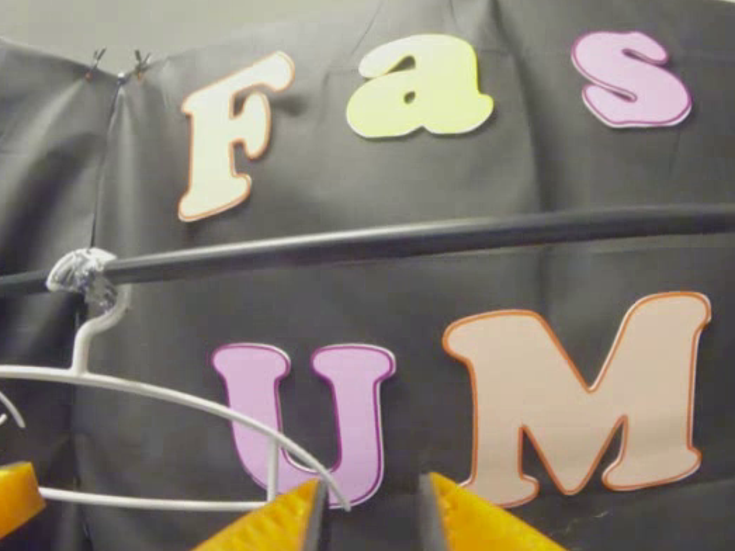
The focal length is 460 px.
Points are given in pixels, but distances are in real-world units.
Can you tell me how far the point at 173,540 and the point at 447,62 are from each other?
3.578ft

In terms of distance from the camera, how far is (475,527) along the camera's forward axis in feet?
0.333

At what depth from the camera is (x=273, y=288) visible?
67.6 centimetres

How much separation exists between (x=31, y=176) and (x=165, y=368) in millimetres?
540

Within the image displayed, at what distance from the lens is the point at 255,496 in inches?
24.38

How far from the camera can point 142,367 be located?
28.75 inches

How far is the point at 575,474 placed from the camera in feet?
1.579

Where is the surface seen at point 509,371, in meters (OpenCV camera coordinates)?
(0.174, 0.133, 0.516)

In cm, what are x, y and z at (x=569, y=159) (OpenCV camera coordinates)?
(29.9, -19.7, 59.7)

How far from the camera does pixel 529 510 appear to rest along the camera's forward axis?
49.3cm

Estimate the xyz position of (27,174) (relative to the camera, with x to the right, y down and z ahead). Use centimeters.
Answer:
(-69.7, -24.3, 70.4)

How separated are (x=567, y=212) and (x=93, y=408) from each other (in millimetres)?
908

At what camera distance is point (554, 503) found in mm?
485

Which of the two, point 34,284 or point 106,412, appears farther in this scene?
point 106,412

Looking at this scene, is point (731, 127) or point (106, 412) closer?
point (731, 127)

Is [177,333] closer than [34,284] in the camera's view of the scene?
No

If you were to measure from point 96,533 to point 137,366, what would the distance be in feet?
1.414

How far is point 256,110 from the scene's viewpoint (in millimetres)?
794

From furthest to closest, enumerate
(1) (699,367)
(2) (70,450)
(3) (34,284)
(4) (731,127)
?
(2) (70,450), (4) (731,127), (1) (699,367), (3) (34,284)

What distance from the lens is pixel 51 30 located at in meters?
0.964

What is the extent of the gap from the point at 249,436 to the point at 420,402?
312 mm

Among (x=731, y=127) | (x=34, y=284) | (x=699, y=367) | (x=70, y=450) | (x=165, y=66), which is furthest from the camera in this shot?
(x=165, y=66)

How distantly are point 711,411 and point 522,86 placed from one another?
0.634 meters
